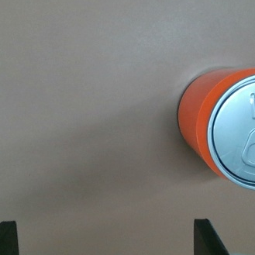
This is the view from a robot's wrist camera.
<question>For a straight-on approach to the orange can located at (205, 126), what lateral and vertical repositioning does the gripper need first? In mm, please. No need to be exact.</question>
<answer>127 mm right, 14 mm up</answer>
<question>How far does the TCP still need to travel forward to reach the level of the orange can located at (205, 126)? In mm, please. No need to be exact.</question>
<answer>~264 mm</answer>
